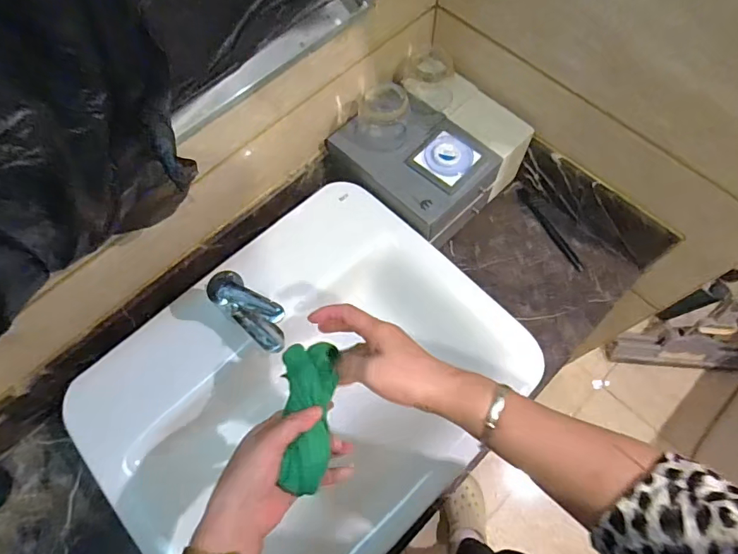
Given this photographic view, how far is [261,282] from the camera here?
0.701m

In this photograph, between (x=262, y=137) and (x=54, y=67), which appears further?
(x=262, y=137)

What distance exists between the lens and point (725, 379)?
1322 mm

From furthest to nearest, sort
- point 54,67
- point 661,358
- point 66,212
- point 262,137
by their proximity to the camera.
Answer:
point 661,358 > point 262,137 > point 66,212 > point 54,67

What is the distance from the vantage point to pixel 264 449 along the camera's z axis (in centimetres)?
40.9

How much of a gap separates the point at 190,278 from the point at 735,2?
0.758 m

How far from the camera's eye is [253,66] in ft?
1.775

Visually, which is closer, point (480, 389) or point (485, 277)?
point (480, 389)

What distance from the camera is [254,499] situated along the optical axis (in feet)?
1.285

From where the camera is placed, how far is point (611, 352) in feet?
4.500

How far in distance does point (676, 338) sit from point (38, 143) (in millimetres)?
1477

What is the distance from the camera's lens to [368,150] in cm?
74.0

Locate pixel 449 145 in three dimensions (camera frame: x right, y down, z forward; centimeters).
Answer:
(12.5, -20.4, 72.4)

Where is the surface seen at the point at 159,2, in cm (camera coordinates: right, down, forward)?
(-19.4, -25.3, 43.1)

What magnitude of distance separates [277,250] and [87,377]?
1.015 ft

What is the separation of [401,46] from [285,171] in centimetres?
27.9

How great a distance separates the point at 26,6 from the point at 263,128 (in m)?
0.317

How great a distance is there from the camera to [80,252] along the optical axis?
0.461 meters

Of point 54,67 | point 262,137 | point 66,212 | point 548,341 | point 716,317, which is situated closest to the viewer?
point 54,67

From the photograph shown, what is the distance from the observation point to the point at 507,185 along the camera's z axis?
864 millimetres

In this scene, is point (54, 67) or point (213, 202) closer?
point (54, 67)

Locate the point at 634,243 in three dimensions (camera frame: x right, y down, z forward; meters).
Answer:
(0.433, -0.054, 0.760)

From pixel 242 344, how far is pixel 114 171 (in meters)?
0.303
